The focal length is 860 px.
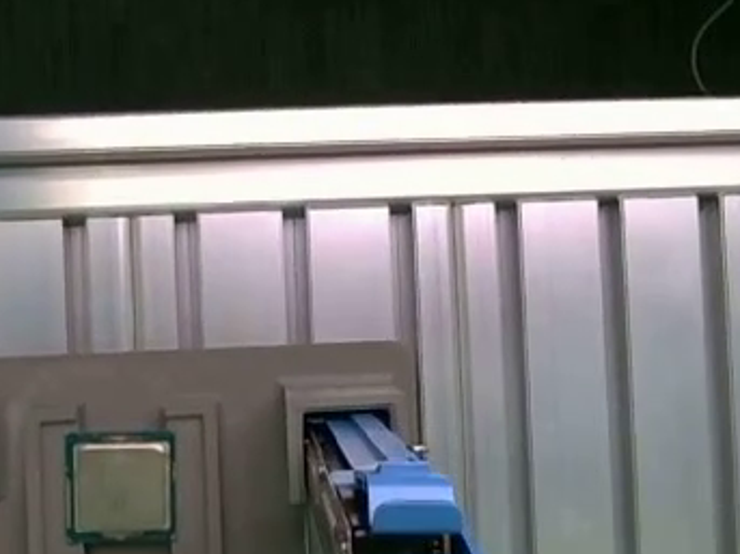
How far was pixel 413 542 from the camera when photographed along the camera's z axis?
162mm

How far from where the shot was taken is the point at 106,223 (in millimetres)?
306

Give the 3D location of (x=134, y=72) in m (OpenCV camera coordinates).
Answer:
(-0.305, -0.265, 1.090)

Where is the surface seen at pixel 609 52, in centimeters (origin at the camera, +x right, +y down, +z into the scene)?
(32.5, -30.5, 116.9)

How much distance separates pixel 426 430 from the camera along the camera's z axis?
12.45 inches

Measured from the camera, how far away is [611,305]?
32.9 cm

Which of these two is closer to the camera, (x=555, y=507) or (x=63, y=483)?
(x=63, y=483)

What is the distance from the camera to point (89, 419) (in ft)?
0.962

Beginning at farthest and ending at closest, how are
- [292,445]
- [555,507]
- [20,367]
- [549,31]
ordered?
[549,31] > [555,507] > [20,367] > [292,445]

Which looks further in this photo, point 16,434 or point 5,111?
point 5,111

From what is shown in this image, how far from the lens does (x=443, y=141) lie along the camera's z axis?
1.047ft

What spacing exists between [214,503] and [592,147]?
0.629 ft

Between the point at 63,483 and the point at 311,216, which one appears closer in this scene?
the point at 63,483

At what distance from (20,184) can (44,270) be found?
0.107ft

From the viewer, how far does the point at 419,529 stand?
6.00 inches

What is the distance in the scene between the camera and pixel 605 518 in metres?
0.324

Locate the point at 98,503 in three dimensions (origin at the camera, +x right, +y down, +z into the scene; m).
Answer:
(-0.092, 0.076, 0.284)

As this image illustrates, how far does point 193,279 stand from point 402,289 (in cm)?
7.7

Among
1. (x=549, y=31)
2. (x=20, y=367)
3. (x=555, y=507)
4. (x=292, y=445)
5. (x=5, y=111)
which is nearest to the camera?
(x=292, y=445)

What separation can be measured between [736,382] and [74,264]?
0.254 metres

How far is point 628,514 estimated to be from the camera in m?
0.325

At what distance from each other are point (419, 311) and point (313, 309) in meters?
0.039

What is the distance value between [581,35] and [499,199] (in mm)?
923
